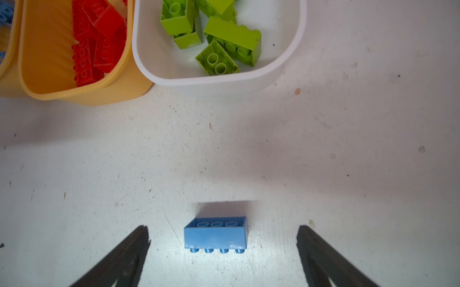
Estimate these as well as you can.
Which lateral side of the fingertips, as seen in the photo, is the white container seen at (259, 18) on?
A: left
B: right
B
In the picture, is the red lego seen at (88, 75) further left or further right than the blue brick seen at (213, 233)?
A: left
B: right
A
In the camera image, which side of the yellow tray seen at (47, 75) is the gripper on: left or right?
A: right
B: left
A
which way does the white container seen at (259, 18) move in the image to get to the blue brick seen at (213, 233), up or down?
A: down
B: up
A
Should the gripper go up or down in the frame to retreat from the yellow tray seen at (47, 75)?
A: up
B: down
B
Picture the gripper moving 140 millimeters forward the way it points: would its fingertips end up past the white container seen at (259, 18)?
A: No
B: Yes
A
